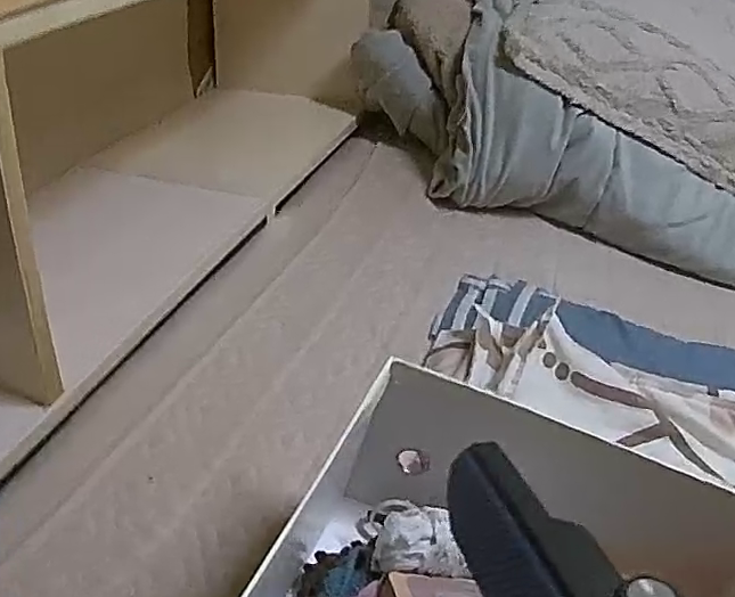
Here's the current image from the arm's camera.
Next: the folded duvet at (727, 104) or the white open box at (647, 480), which is closer to the camera? The white open box
Next: the spot at (242, 194) or the spot at (292, 82), which is closer to the camera? The spot at (242, 194)
Next: the spot at (424, 528) or the spot at (267, 260), which is closer to the camera? The spot at (424, 528)
Next: the spot at (529, 148) or the spot at (243, 579), which is closer to the camera? The spot at (243, 579)
What's the distance to the spot at (542, 204) from the camera position in millimetres? 828 mm
Distance of the spot at (243, 579) relative to the folded duvet at (727, 104) in millimetres? 787 mm
